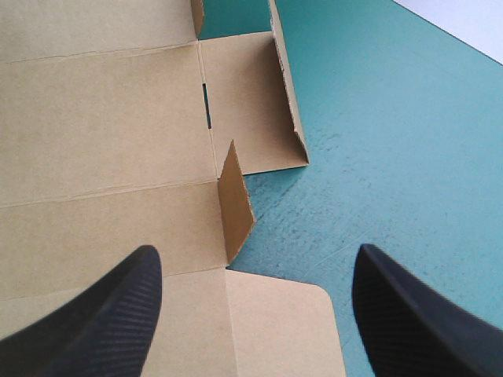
Query: To measure how far the slit located at (205, 90) is from the gripper, holding the tape's zero end at the slit located at (205, 90), which way would the tape run as seen from the camera, right or left?
Result: right
Query: Which gripper side, left or right, should face the slit located at (205, 90) for a sideways push, as the camera sees it?
Result: left
